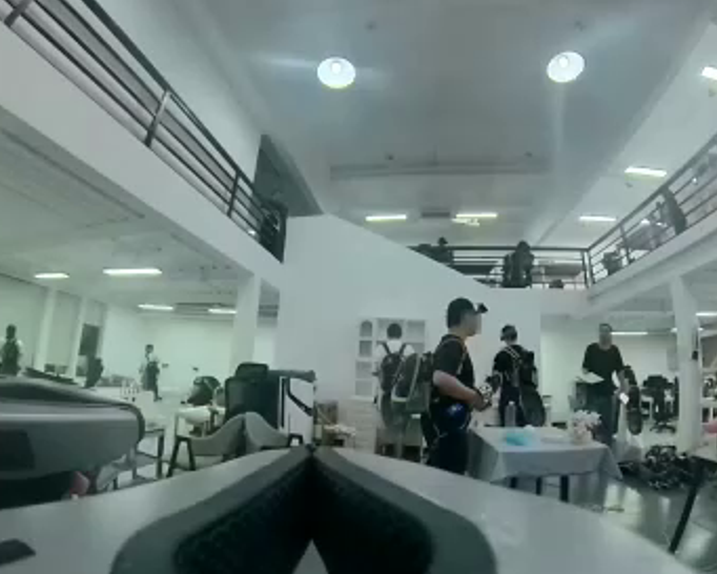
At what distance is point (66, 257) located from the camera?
3801mm

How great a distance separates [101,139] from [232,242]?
2048 millimetres

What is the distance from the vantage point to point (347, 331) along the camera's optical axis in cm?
476.5

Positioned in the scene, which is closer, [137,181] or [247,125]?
[137,181]

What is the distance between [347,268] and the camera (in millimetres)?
5099

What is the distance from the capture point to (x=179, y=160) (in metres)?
2.956

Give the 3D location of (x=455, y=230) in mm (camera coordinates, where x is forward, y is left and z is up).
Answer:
(9871, -3050, 1769)

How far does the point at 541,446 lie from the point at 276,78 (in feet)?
18.976

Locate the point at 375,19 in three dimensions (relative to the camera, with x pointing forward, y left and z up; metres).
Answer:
(3.832, -0.351, 3.840)

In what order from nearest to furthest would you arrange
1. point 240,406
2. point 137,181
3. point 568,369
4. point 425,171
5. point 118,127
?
point 118,127 → point 137,181 → point 240,406 → point 568,369 → point 425,171

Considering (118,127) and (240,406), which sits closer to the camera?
(118,127)

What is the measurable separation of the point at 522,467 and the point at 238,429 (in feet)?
5.999

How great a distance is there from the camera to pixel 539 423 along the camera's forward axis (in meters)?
3.418

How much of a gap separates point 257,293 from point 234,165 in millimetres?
1842

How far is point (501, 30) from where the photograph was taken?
13.123 feet

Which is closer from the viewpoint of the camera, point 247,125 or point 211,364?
point 247,125

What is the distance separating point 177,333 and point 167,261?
190.5 cm

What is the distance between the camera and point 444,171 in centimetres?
746.8

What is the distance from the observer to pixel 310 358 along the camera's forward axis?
186.13 inches

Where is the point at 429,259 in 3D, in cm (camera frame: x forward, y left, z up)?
(502.4, -113.3, 42.9)

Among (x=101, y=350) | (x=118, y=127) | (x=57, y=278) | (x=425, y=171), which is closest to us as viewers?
(x=118, y=127)

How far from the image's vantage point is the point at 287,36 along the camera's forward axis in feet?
12.769

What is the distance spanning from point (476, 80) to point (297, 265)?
178.97 inches
